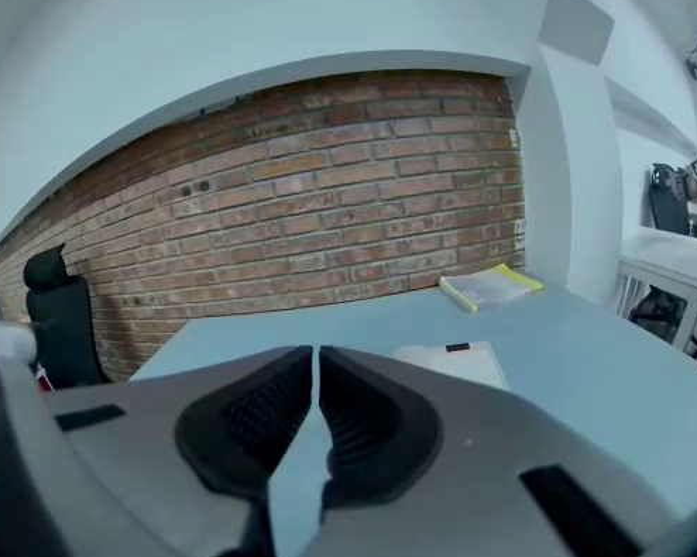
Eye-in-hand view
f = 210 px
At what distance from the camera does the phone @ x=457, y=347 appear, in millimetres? Around 337 millimetres.
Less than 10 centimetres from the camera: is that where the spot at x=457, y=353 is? No
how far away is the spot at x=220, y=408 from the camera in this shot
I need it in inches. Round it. I'd estimate 2 inches.
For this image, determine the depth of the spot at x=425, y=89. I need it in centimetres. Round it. About 49 centimetres.
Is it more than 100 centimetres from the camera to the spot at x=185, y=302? No
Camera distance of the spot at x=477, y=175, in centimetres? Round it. The camera is 59 centimetres from the spot at x=477, y=175.
